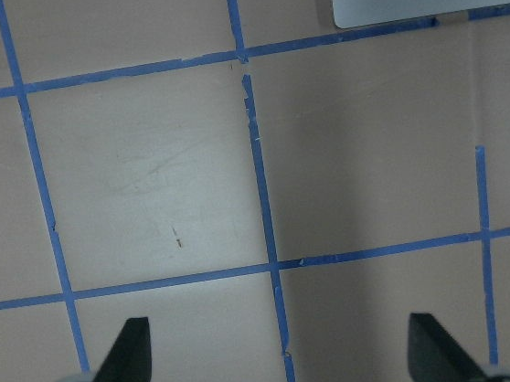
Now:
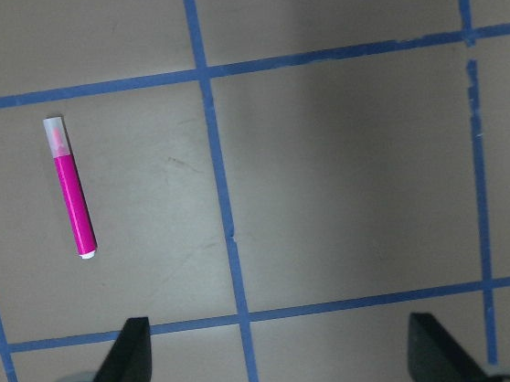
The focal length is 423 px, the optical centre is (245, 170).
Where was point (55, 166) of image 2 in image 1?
out of view
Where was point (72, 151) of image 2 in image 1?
out of view
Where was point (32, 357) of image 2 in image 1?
out of view
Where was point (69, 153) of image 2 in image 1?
out of view
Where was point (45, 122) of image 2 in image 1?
out of view
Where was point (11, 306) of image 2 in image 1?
out of view
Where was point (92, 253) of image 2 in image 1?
out of view
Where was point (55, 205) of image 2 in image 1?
out of view
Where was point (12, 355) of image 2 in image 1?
out of view
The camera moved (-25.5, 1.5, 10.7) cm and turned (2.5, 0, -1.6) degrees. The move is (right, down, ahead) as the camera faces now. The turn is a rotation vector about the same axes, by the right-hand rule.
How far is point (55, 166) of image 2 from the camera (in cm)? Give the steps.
In image 1: out of view, so can't triangulate
Estimated depth ≈ 37.7 cm
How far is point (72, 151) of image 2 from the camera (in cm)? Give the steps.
In image 1: out of view, so can't triangulate
Estimated depth ≈ 36.8 cm
